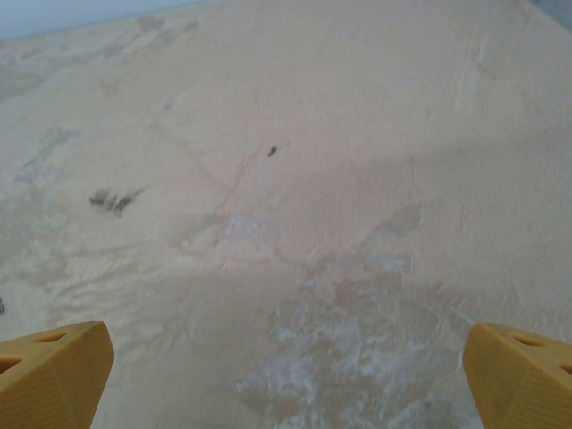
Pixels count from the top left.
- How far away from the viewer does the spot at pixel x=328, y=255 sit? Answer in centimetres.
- 16.4 centimetres or so.
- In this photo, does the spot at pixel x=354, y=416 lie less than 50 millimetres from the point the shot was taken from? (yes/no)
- no
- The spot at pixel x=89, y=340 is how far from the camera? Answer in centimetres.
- That's 8.7 centimetres.
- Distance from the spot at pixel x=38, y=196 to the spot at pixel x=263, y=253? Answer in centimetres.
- Somewhere around 15.4 centimetres.
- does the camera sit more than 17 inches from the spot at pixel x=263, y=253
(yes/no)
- no
